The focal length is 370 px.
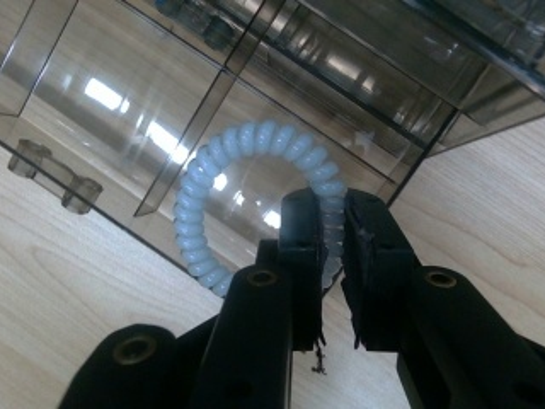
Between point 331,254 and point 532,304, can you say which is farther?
point 532,304

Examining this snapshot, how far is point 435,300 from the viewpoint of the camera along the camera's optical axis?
6.4 cm

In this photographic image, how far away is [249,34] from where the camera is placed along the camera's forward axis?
180 millimetres

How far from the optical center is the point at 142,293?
0.187m

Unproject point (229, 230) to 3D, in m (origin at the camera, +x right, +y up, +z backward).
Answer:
(-0.021, -0.013, -0.183)

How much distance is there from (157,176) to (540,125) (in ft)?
0.620

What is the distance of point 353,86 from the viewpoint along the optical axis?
178 mm

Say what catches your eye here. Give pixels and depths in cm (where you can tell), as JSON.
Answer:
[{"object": "drawer handle", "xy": [51, 174], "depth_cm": 13.4}, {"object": "pale blue spiral hair tie", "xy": [225, 174]}]

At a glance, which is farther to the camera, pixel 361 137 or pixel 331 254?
pixel 361 137

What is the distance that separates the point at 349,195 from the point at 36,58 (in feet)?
0.581

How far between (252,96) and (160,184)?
0.063m

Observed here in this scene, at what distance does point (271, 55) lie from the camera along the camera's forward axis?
180 millimetres

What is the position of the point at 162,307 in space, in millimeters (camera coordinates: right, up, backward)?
(-54, -51, -186)

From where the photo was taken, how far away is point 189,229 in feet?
0.328

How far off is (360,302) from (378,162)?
0.113 m

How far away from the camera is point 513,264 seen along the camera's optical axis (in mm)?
174

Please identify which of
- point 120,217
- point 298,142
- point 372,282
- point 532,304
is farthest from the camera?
point 532,304

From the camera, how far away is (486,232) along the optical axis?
175 millimetres
